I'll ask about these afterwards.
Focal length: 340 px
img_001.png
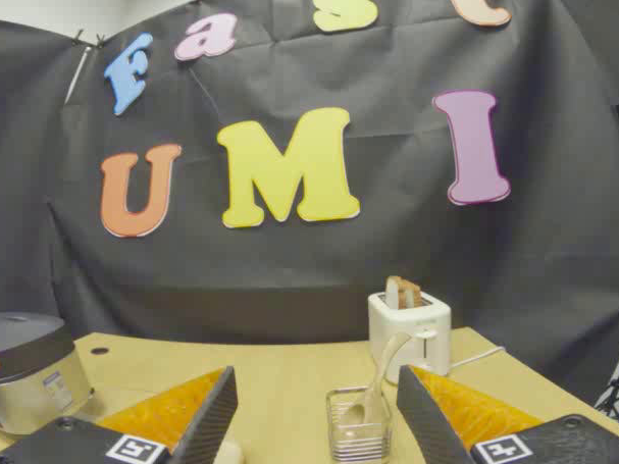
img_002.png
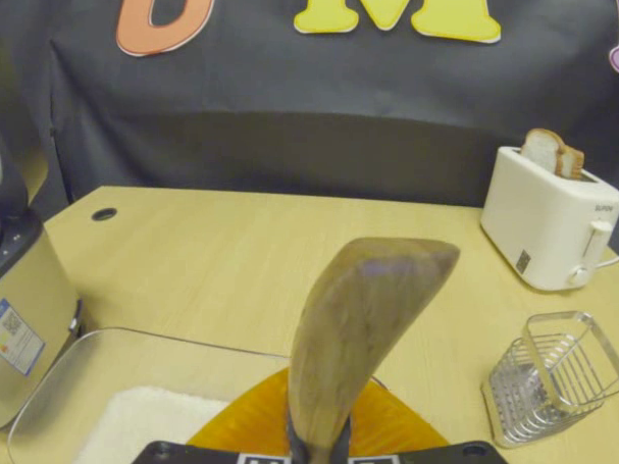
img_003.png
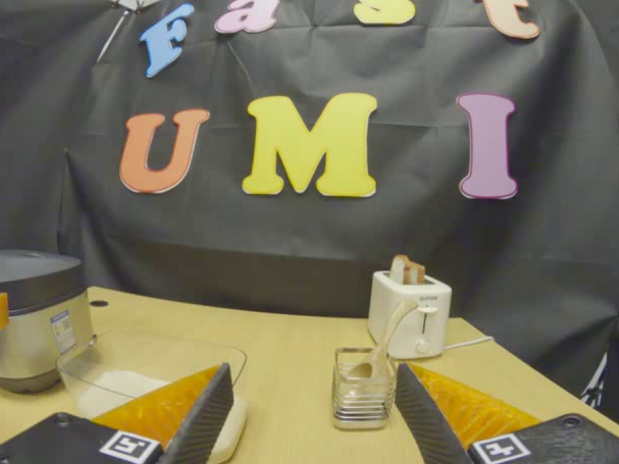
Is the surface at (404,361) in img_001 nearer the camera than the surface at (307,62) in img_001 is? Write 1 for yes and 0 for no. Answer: 1
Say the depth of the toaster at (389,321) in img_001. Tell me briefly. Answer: Depth: 21.0 inches.
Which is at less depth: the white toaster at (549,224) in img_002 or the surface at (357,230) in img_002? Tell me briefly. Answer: Closer: the white toaster at (549,224) in img_002
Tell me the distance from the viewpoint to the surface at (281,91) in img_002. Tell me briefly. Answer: Roughly 22.0 inches.
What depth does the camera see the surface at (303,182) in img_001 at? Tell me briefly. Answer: Maybe 31.4 inches.
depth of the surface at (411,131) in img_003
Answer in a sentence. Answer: It's 30.7 inches away.
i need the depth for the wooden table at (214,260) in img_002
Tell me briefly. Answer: Around 17.8 inches.
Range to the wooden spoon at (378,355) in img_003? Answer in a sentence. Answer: I'd say 16.2 inches.
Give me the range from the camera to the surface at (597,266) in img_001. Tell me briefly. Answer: Estimated at 23.3 inches.
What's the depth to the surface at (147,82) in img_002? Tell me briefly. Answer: About 23.9 inches from the camera.
